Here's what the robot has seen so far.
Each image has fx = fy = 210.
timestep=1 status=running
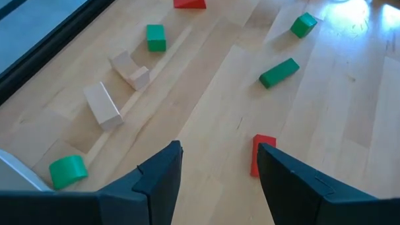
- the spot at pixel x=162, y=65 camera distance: 36.7 cm
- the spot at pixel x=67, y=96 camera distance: 32.3 cm
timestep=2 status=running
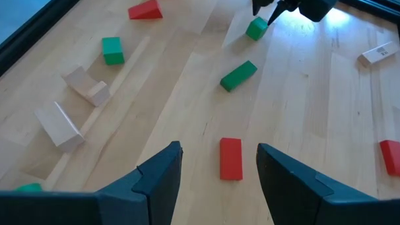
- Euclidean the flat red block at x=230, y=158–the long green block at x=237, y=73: 16.2 cm
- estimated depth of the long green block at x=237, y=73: 39.5 cm
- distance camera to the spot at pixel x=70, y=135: 27.3 cm
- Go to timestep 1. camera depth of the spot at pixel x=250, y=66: 39.0 cm
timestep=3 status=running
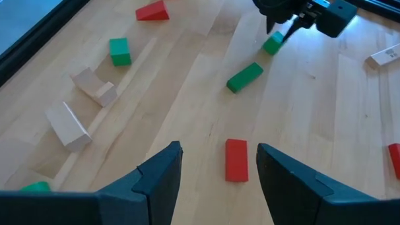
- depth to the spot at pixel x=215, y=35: 44.8 cm
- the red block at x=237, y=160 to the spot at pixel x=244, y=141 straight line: 3.3 cm
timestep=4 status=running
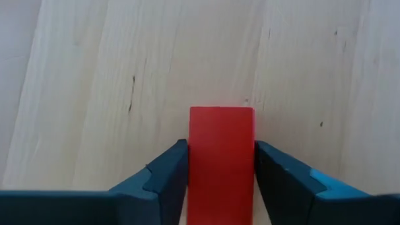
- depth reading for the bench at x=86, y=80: 12.1 cm
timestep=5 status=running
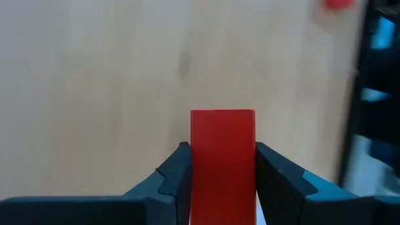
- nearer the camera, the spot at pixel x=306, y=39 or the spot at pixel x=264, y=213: the spot at pixel x=264, y=213
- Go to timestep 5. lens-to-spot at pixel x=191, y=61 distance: 21.3 cm
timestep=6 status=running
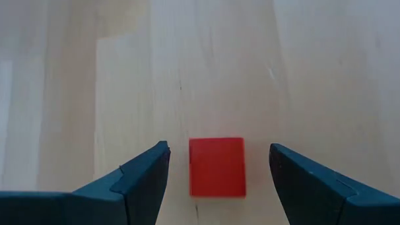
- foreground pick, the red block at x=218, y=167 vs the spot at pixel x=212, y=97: the red block at x=218, y=167
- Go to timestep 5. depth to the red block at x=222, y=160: 9.1 cm
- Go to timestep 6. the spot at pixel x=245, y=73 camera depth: 14.9 cm
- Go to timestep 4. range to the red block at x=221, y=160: 9.3 cm
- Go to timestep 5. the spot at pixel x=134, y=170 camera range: 19.9 cm
